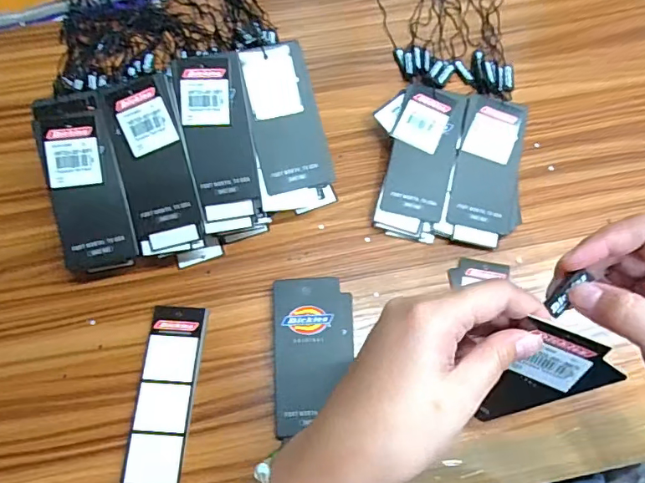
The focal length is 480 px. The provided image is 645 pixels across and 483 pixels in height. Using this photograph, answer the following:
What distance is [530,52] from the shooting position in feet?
1.492

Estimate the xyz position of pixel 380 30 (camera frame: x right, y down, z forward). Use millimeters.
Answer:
(55, -202, 456)

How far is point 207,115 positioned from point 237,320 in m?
0.152

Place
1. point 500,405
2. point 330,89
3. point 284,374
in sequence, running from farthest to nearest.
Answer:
point 330,89 > point 284,374 > point 500,405

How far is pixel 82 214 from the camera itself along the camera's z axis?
1.112 feet

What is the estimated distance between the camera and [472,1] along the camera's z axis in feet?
1.544

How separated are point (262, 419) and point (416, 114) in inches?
10.33

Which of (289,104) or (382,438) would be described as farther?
(289,104)

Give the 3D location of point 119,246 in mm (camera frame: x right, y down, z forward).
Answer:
(-148, 3, 345)

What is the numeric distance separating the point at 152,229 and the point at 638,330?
300 mm

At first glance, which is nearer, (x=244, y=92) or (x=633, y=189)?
(x=244, y=92)

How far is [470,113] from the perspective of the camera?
0.385 metres

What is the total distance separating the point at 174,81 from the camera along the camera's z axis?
13.52 inches

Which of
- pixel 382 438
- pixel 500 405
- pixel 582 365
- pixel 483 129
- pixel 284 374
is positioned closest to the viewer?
pixel 382 438

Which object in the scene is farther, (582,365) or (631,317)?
(582,365)

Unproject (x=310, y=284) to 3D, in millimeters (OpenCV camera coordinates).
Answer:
(-9, 32, 355)

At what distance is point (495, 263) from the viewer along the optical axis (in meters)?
0.369

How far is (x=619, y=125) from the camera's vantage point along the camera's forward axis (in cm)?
43.1

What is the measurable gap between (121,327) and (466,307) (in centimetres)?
25.5

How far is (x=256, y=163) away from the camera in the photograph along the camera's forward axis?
354mm

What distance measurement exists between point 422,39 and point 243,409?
359 millimetres

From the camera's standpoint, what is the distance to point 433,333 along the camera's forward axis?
0.686 ft

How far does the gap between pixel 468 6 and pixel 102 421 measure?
48.3cm
